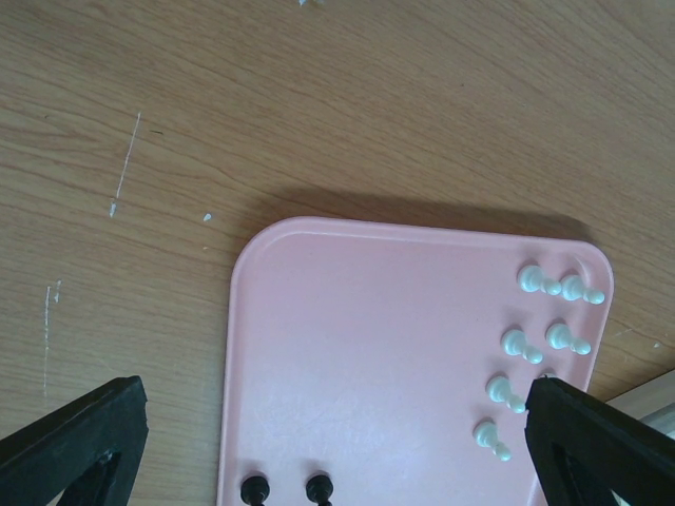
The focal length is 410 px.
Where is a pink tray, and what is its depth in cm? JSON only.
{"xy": [366, 329], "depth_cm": 22.3}
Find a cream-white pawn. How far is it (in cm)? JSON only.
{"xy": [486, 436], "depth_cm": 25.2}
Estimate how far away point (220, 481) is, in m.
0.21
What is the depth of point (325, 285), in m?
0.21
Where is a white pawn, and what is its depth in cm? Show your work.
Pixel: (514, 342)
Opposite edges: (505, 333), (535, 363)
Size in pixels = √((535 - 505)² + (363 - 333)²) = 42 px
Real size ≈ 2.3 cm
Distance = focal length · real size / size in pixels = 410 · 2.3 / 42 = 22.5 cm
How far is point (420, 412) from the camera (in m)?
0.24
